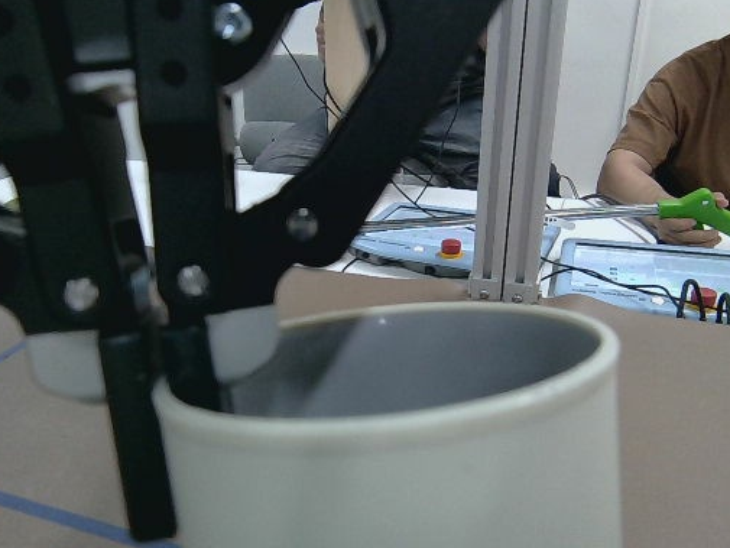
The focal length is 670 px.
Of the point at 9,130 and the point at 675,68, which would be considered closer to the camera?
the point at 9,130

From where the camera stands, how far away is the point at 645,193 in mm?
1183

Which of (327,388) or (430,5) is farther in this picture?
(327,388)

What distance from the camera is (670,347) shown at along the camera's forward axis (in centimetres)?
58.3

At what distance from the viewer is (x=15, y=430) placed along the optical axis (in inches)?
19.22

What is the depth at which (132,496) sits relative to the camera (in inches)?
5.33

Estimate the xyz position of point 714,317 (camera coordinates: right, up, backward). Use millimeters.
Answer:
(404, -50, -764)

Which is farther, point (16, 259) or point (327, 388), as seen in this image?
point (327, 388)

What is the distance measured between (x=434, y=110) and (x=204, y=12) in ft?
0.13

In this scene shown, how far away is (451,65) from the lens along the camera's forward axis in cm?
11.3

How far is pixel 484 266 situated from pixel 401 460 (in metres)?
0.55

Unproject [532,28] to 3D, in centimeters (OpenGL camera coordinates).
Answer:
(13.7, 20.1, -55.0)

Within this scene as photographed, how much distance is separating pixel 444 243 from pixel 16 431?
618 mm

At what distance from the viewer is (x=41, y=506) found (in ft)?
1.36

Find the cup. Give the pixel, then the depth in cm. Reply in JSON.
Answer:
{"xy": [402, 524], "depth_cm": 10.8}

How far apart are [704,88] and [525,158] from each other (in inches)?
37.28

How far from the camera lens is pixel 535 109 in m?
0.57

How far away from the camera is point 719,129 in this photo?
133.5cm
